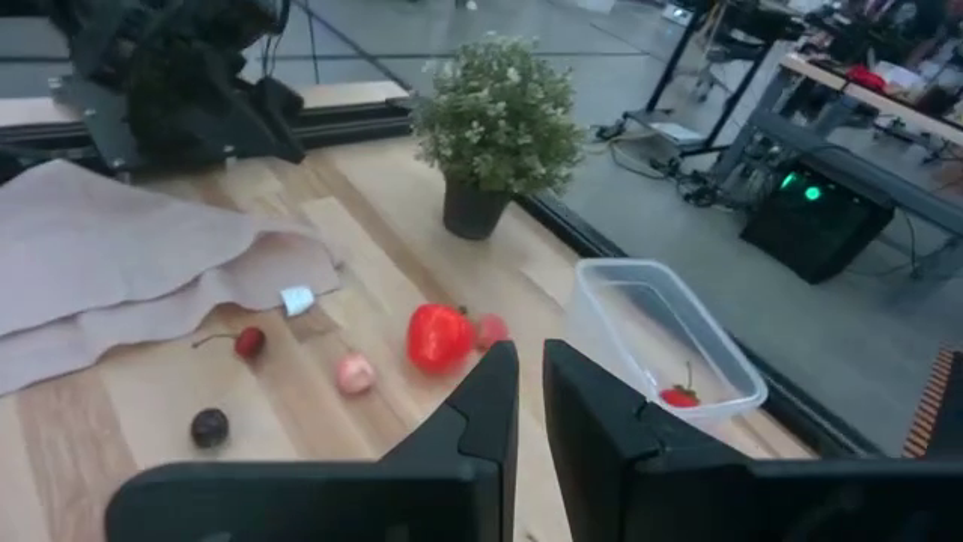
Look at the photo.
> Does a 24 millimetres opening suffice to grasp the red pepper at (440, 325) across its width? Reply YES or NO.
NO
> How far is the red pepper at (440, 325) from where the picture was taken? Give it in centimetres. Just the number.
40.5
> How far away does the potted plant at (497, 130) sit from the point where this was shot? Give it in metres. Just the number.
0.449
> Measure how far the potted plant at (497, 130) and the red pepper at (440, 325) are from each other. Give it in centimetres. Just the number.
18.7
